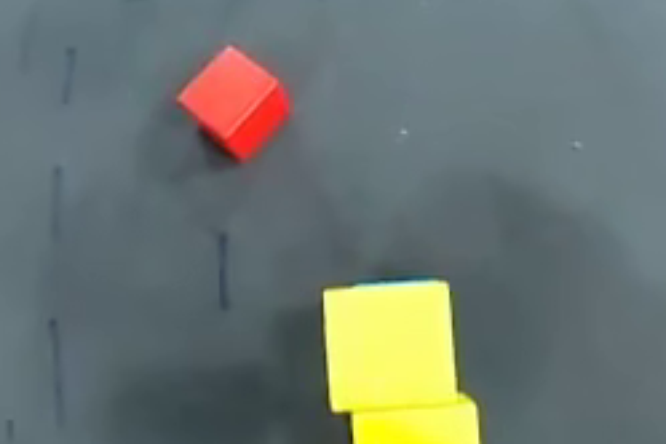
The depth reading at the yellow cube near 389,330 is one hundred thirty-five millimetres.
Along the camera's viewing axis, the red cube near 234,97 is two hundred millimetres out.
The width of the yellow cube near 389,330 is thirty millimetres.
